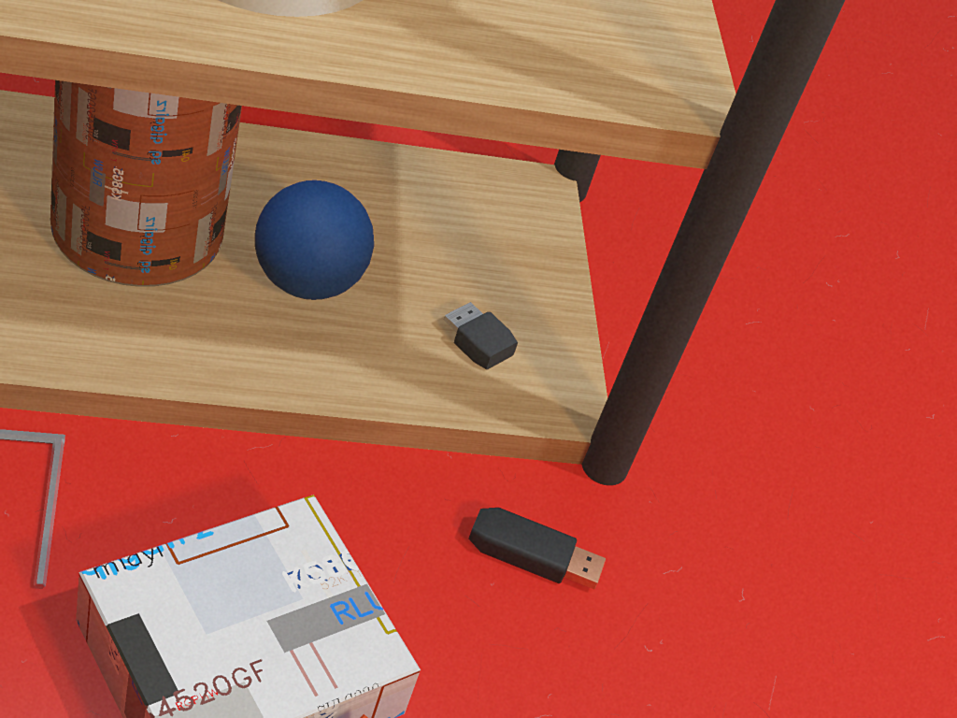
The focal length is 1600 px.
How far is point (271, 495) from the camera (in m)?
0.57
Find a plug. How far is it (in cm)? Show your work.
Pixel: (481, 336)
Opposite edges: (455, 310), (504, 359)
Size in the image = √((504 - 455)² + (359 - 310)²) = 69 px
Actual size ≈ 2.8 cm
Depth = focal length · actual size / size in the image = 1600 · 2.8 / 69 = 64.9 cm
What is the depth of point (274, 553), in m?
0.52
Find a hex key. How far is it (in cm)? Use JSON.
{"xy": [49, 494], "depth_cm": 54.9}
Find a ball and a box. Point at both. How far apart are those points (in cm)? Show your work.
Ball: pixel (314, 239), depth ≈ 59.1 cm
Box: pixel (246, 625), depth ≈ 50.1 cm
Difference across the image ≈ 12.8 cm
Depth difference = 59.1 - 50.1 = 9.0 cm
Straight-line distance = √(difference across the image² + depth difference²) = √(12.8² + 9.0²) = 15.6 cm
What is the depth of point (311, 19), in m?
0.49
